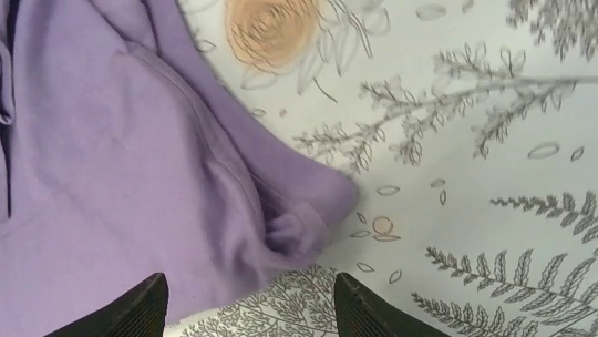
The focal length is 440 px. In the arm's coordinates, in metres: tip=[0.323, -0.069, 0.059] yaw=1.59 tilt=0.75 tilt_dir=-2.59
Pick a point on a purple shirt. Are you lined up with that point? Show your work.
Purple shirt: at (80, 160)
Going straight down, the gripper lands at: (268, 268)
Gap right in the image ≈ -0.110 m
Gap up in the image ≈ 0.035 m
Image right, in the arm's axes = (cos(yaw), sin(yaw)) = (cos(1.59), sin(1.59)) = (-0.019, 1.000)
Image up, in the arm's axes = (-sin(yaw), cos(yaw)) = (-1.000, -0.019)
Move = gap right * image right + gap up * image up = -0.110 * (-0.019, 1.000) + 0.035 * (-1.000, -0.019) = (-0.033, -0.111) m
Target = tip + move = (0.323, -0.069) + (-0.033, -0.111) = (0.290, -0.180) m
Length of the move = sqrt((-0.033)^2 + (-0.111)^2) = 0.116 m
Lined up (within 0.02 m)? 0.116 >= 0.02, so no
